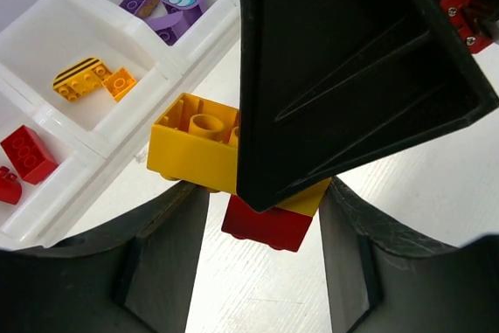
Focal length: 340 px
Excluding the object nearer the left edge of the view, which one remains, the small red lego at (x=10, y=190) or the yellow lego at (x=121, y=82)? The yellow lego.
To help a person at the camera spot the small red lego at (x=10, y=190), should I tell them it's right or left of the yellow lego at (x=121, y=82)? Left.
